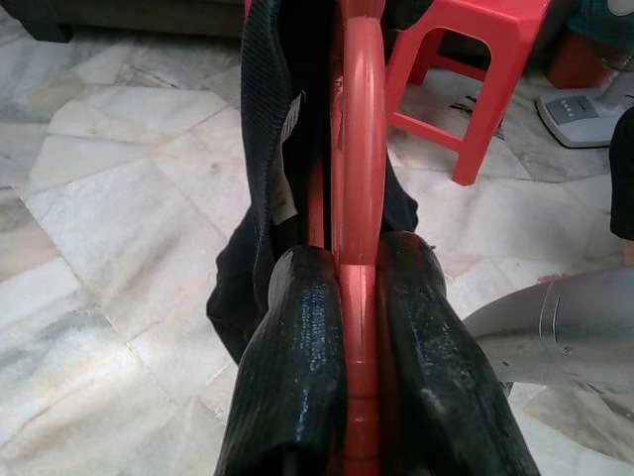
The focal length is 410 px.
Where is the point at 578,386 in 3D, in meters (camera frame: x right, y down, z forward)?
(0.227, 0.131, 0.347)

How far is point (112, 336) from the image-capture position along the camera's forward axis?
841 millimetres

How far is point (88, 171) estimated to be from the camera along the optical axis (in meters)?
1.07

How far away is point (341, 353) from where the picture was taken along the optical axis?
62mm

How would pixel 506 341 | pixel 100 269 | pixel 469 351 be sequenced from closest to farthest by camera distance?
pixel 469 351, pixel 506 341, pixel 100 269

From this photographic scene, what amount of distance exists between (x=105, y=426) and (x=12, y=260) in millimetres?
475

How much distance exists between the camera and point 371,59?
8.1cm

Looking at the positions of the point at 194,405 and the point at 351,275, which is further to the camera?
the point at 194,405

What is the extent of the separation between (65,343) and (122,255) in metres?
0.22

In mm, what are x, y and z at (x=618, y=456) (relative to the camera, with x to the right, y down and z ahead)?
(586, 430, 778)

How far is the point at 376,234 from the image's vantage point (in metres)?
0.08

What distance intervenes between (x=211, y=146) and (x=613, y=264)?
1.09 metres

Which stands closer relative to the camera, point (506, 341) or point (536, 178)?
point (506, 341)

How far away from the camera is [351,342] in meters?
0.07

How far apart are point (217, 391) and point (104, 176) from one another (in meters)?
0.66

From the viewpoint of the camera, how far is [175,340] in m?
0.84

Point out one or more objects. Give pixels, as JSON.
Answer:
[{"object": "red hanger", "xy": [359, 149]}]

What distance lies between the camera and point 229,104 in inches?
47.98
